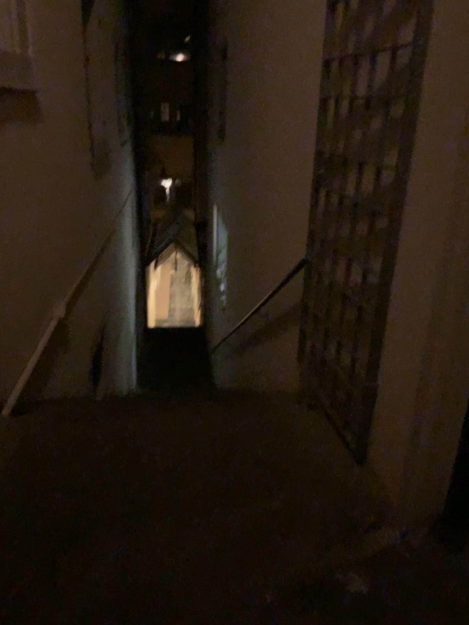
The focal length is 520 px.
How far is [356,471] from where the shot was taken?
6.85 feet

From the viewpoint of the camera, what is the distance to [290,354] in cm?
397

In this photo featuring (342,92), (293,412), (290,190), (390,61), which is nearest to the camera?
(390,61)

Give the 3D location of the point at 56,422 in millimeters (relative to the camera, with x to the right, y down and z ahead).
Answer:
(-804, 529, 2354)

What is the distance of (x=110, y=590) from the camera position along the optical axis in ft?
5.10

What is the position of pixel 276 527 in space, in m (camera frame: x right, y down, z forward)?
(0.15, 0.77, 1.81)

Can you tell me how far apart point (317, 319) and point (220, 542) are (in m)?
1.16

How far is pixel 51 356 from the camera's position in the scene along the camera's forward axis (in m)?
3.86

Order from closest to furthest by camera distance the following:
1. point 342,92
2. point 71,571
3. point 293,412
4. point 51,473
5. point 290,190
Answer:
1. point 71,571
2. point 51,473
3. point 342,92
4. point 293,412
5. point 290,190

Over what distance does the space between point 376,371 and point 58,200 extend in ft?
9.76

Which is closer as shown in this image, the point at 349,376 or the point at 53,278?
the point at 349,376

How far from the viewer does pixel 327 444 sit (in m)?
2.26

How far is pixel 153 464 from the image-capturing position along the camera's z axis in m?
2.11

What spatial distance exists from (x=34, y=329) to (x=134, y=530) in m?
1.92

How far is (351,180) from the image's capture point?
83.9 inches

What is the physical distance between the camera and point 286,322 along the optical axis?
3943 millimetres

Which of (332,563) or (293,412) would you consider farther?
(293,412)

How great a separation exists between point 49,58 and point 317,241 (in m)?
2.44

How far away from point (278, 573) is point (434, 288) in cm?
100

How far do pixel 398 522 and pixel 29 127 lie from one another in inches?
114

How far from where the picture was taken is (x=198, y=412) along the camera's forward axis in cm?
247

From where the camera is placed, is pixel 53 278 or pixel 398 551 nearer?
pixel 398 551

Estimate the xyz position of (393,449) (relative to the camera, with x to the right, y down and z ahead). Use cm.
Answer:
(55, 50, 179)
